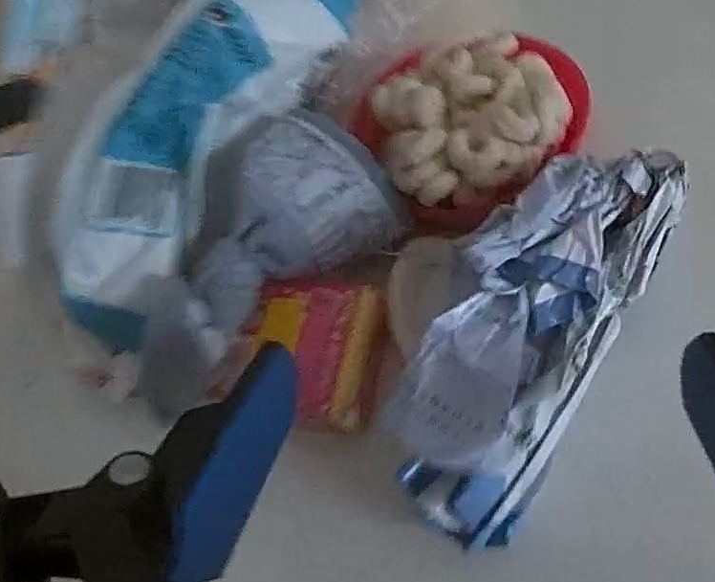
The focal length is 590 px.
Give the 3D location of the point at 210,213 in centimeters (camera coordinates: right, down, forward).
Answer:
(-4.8, -2.3, 18.4)

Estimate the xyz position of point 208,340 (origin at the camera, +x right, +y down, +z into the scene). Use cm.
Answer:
(-4.3, 1.5, 16.4)

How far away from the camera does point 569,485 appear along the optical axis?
0.142 metres

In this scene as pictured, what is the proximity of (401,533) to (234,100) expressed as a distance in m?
0.139

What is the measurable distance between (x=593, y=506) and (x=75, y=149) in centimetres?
18.9

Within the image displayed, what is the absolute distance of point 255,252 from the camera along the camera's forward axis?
17.3cm

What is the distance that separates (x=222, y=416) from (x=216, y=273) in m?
0.084

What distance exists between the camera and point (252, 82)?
0.182 m

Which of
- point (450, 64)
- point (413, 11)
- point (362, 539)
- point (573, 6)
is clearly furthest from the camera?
point (573, 6)

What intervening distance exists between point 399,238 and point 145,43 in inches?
5.40

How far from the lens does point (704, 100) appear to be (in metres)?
0.179

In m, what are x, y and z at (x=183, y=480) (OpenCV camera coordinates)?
(-0.026, 0.027, 0.079)

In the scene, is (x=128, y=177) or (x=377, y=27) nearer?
(x=128, y=177)

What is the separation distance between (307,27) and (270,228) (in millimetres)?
73

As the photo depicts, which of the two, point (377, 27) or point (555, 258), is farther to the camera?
point (377, 27)

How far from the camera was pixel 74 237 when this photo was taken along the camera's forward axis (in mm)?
179

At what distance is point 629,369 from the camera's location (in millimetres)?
149

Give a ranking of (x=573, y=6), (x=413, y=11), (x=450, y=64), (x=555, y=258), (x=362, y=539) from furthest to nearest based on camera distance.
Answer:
1. (x=573, y=6)
2. (x=413, y=11)
3. (x=450, y=64)
4. (x=362, y=539)
5. (x=555, y=258)

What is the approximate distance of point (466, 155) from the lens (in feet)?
0.524

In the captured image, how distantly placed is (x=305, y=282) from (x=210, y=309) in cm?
3.2

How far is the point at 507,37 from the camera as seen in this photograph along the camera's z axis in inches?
7.18

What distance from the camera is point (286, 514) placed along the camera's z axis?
0.551 ft

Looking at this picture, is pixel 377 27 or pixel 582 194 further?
pixel 377 27
